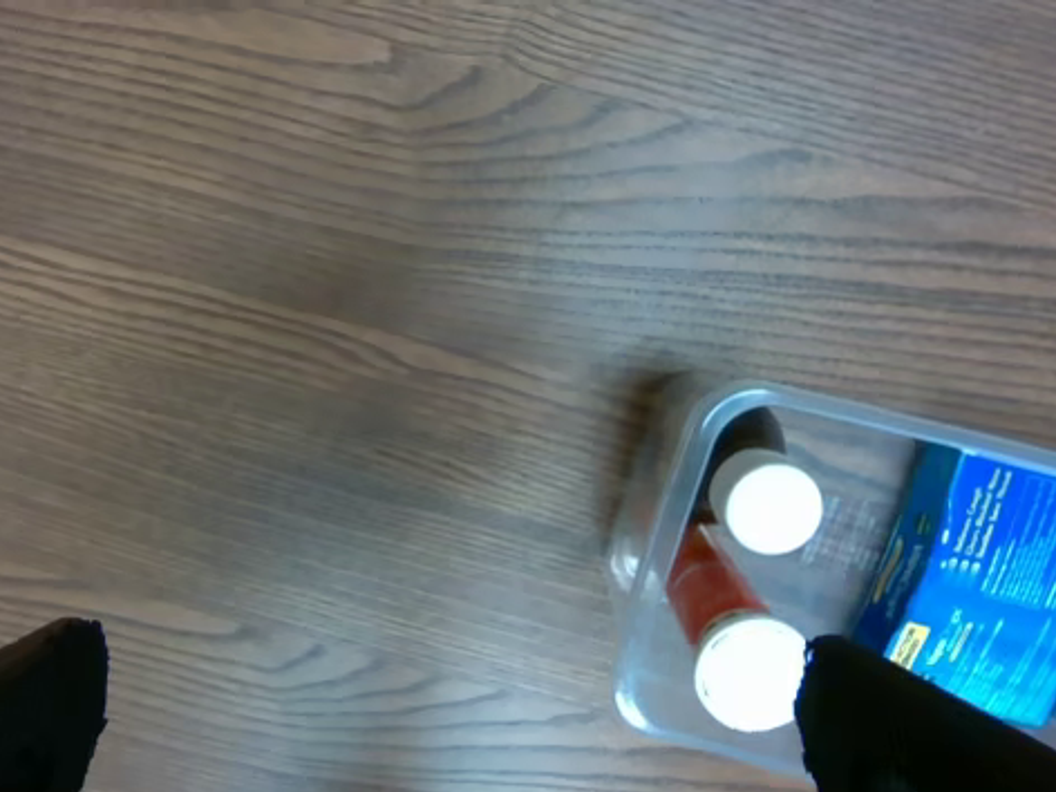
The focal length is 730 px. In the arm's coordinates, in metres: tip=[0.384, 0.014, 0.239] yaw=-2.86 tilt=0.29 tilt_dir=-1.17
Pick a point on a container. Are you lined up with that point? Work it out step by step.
Container: pixel (853, 444)
Where the gripper would land: (468, 387)
Error right in the image ≈ 0.178 m
Error up in the image ≈ -0.023 m
Image right, in the arm's axes = (cos(yaw), sin(yaw)) = (cos(-2.86), sin(-2.86)) = (-0.961, -0.278)
Image up, in the arm's axes = (-sin(yaw), cos(yaw)) = (0.278, -0.961)
Move = error right * image right + error up * image up = 0.178 * (-0.961, -0.278) + (-0.023) * (0.278, -0.961) = (-0.177, -0.027) m
Target = tip + move = (0.384, 0.014) + (-0.177, -0.027) = (0.207, -0.013) m
Distance to move = sqrt((-0.177)^2 + (-0.027)^2) = 0.179 m
Lined up (within 0.02 m)? 0.179 >= 0.02, so no
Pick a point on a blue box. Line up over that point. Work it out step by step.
Blue box: pixel (1016, 538)
Where the gripper would land: (468, 387)
Error right in the image ≈ 0.230 m
Error up in the image ≈ -0.055 m
Image right, in the arm's axes = (cos(yaw), sin(yaw)) = (cos(-2.86), sin(-2.86)) = (-0.961, -0.278)
Image up, in the arm's axes = (-sin(yaw), cos(yaw)) = (0.278, -0.961)
Move = error right * image right + error up * image up = 0.230 * (-0.961, -0.278) + (-0.055) * (0.278, -0.961) = (-0.236, -0.011) m
Target = tip + move = (0.384, 0.014) + (-0.236, -0.011) = (0.148, 0.003) m
Distance to move = sqrt((-0.236)^2 + (-0.011)^2) = 0.236 m
Lined up to begin with (within 0.02 m)? 0.236 >= 0.02, so no
